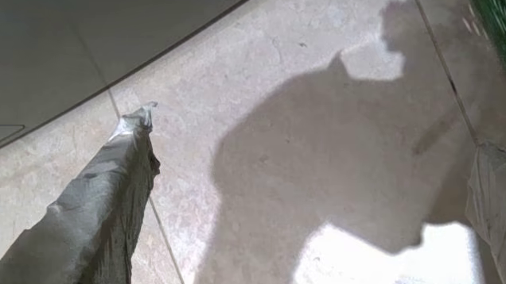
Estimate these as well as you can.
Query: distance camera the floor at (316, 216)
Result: 57.7 cm
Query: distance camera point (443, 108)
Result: 53.6 cm
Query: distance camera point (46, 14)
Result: 43.8 cm
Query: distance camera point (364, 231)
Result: 56.0 cm
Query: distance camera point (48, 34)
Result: 46.7 cm
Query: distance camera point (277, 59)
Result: 59.1 cm
